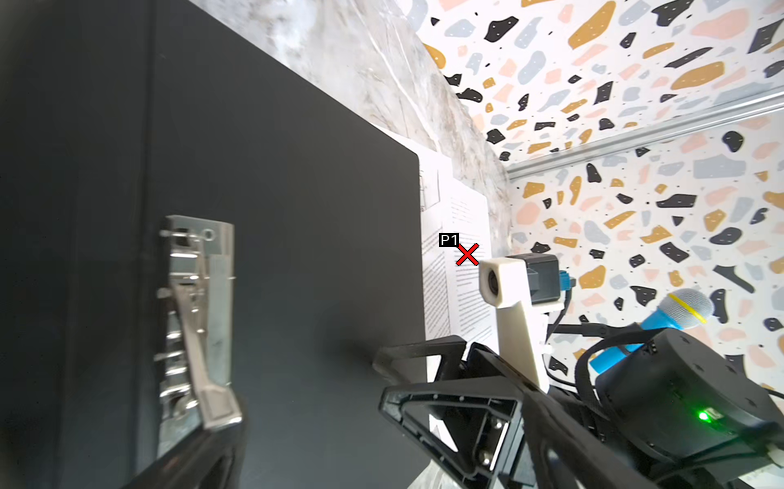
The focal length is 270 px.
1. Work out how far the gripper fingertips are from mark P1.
0.350 metres
